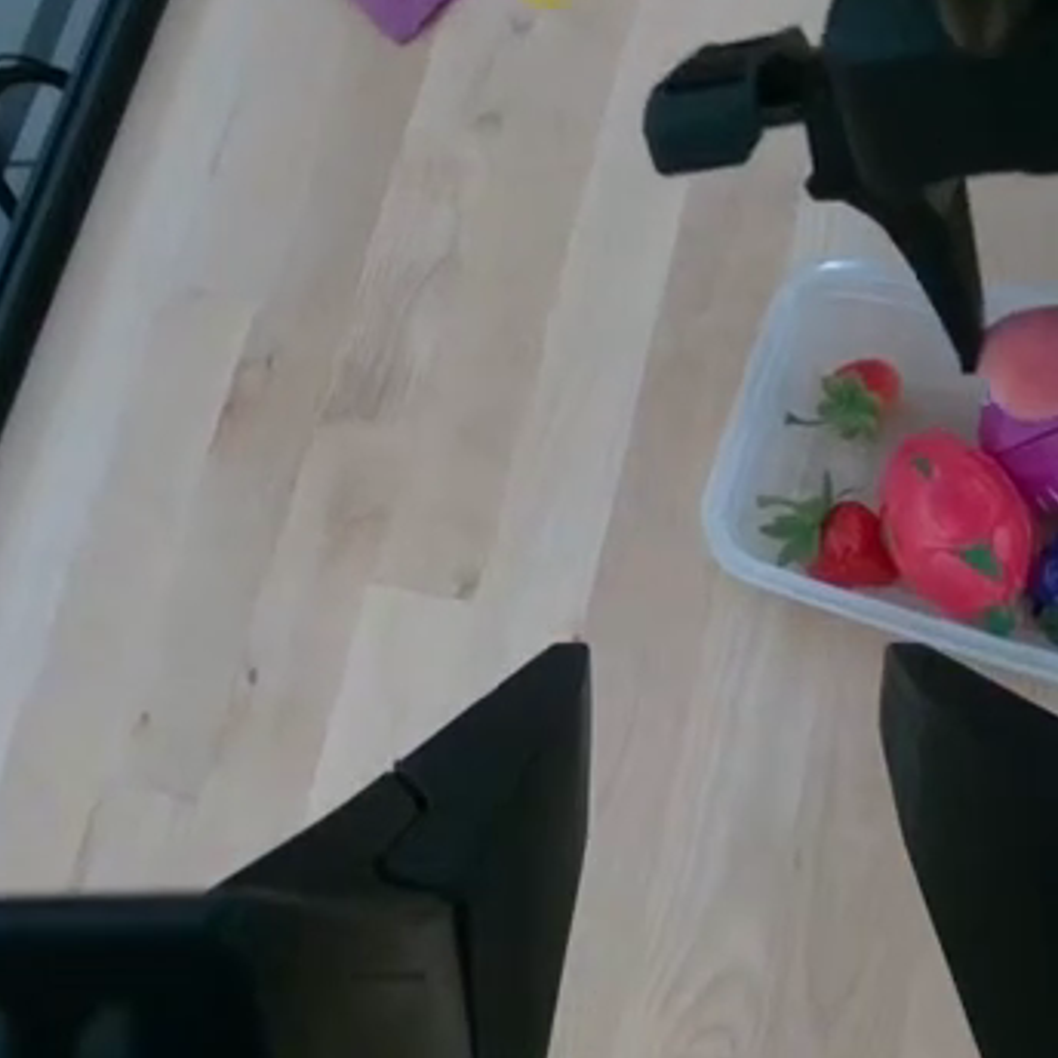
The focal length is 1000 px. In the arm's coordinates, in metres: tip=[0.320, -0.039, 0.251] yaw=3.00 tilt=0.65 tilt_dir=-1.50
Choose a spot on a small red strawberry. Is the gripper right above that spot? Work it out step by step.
Small red strawberry: pixel (862, 389)
Where the gripper would land: (807, 780)
Offset right in the image: about 0.027 m
Offset up in the image: about 0.140 m
Image right, in the arm's axes = (cos(yaw), sin(yaw)) = (cos(3.00), sin(3.00)) = (-0.990, 0.141)
Image up, in the arm's axes = (-sin(yaw), cos(yaw)) = (-0.141, -0.990)
Move = offset right * image right + offset up * image up = 0.027 * (-0.990, 0.141) + 0.140 * (-0.141, -0.990) = (-0.046, -0.135) m
Goal = tip + move = (0.320, -0.039) + (-0.046, -0.135) = (0.274, -0.174) m
Length of the move = sqrt((-0.046)^2 + (-0.135)^2) = 0.143 m
Lined up (within 0.02 m)? 0.143 >= 0.02, so no
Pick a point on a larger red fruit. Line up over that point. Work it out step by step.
Larger red fruit: pixel (958, 512)
Where the gripper would land: (807, 780)
Offset right in the image: about 0.053 m
Offset up in the image: about 0.080 m
Image right, in the arm's axes = (cos(yaw), sin(yaw)) = (cos(3.00), sin(3.00)) = (-0.990, 0.141)
Image up, in the arm's axes = (-sin(yaw), cos(yaw)) = (-0.141, -0.990)
Move = offset right * image right + offset up * image up = 0.053 * (-0.990, 0.141) + 0.080 * (-0.141, -0.990) = (-0.064, -0.072) m
Goal = tip + move = (0.320, -0.039) + (-0.064, -0.072) = (0.256, -0.111) m
Length of the move = sqrt((-0.064)^2 + (-0.072)^2) = 0.096 m
Lined up to begin with (within 0.02 m)? 0.096 >= 0.02, so no
